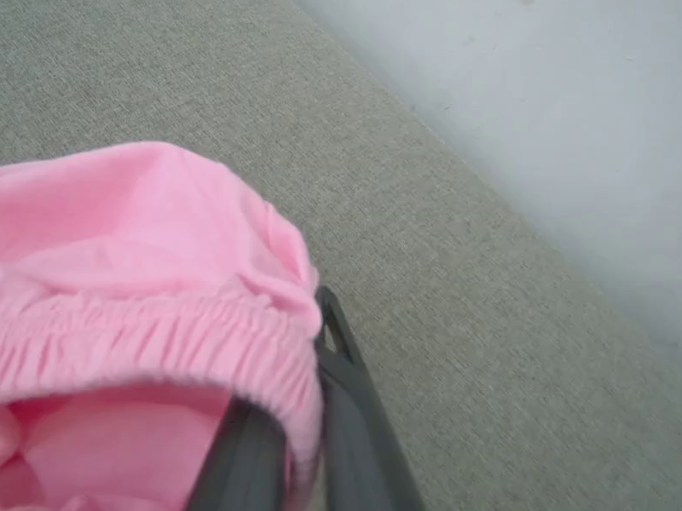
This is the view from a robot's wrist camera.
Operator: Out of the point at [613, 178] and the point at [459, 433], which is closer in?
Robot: Should be the point at [459, 433].
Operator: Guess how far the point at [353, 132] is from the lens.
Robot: That's 0.277 m.
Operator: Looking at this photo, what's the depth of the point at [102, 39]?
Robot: Looks like 0.242 m.
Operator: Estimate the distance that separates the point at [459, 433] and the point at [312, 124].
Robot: Somewhere around 0.197 m.
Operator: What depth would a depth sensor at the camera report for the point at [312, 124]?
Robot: It's 0.268 m away.
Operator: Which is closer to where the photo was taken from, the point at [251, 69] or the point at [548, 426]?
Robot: The point at [548, 426] is the nearer one.
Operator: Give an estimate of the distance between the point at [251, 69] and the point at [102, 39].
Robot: I get 0.094 m.
